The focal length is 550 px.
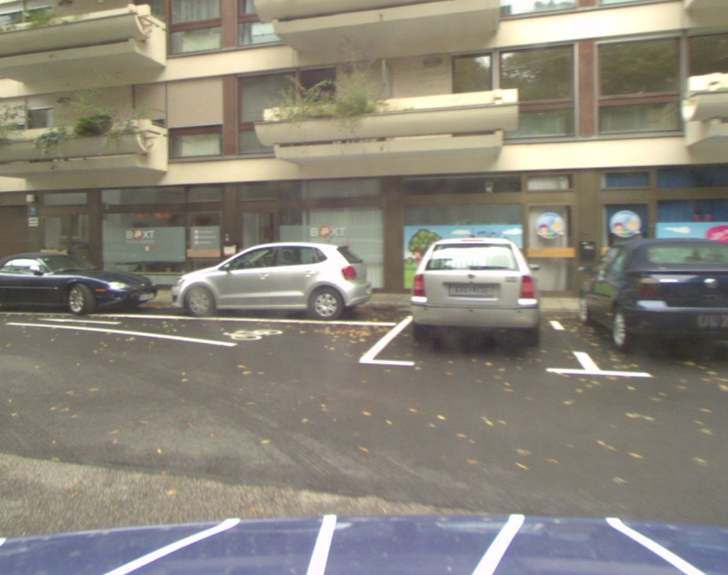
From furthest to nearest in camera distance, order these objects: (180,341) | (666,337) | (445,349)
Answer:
(180,341) > (445,349) > (666,337)

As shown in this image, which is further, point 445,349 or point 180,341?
point 180,341

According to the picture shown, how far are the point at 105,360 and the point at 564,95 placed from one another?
1314cm

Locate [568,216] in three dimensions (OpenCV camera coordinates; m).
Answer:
(4.45, -1.60, 12.34)

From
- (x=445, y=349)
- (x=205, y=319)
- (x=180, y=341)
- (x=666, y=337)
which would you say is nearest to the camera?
(x=666, y=337)

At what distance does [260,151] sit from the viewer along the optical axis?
1372 centimetres

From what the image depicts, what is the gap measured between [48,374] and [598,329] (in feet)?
25.1

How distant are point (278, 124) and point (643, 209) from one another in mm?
7949

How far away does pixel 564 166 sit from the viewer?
11.9 meters

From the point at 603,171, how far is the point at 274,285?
728 centimetres

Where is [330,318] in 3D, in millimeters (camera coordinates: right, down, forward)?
(-624, 532, 9961)

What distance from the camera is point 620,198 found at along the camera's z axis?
1186 centimetres

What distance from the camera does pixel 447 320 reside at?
6.80m

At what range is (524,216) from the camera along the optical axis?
12.3 metres

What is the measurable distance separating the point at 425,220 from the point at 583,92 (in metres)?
4.30

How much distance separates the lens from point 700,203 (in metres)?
11.6

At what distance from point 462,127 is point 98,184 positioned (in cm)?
1004

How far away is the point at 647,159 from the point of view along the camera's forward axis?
38.0 feet

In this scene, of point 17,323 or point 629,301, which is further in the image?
point 17,323

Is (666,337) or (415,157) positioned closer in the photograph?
(666,337)

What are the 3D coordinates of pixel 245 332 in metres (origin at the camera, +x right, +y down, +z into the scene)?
(-2.14, 0.77, 9.81)

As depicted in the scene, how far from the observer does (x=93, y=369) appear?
696 cm

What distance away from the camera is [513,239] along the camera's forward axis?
1246cm
